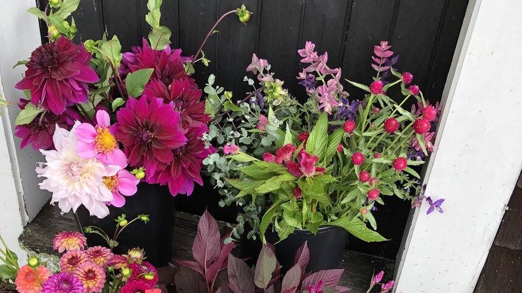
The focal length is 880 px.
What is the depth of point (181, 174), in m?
1.721
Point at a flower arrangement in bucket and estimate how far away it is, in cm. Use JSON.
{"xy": [318, 146], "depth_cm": 162.4}
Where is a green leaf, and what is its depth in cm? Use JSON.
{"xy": [358, 229], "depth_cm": 165.6}
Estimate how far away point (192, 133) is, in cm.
171.0
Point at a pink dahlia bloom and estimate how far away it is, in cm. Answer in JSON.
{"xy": [75, 176], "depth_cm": 162.6}
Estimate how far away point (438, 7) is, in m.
1.702
